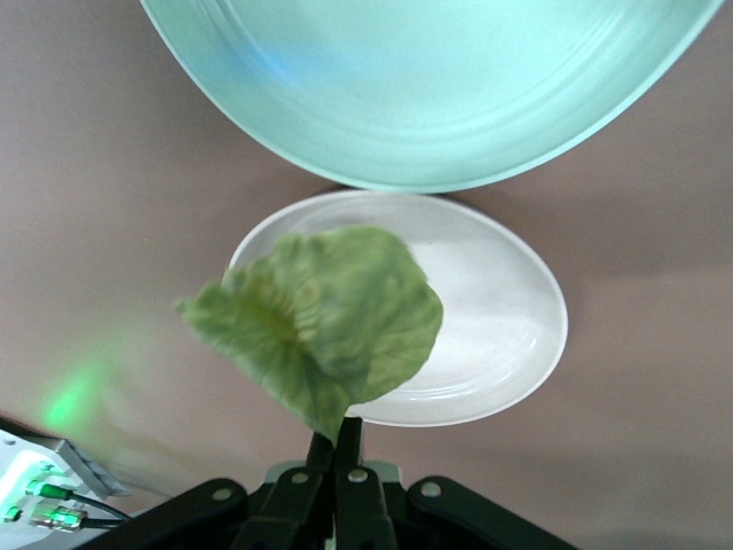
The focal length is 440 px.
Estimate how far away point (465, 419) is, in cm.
31.0
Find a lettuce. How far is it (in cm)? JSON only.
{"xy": [321, 325], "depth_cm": 14.2}
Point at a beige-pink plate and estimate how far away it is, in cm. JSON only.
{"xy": [504, 311], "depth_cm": 26.0}
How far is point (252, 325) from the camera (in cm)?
14.2
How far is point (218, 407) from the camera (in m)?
0.411
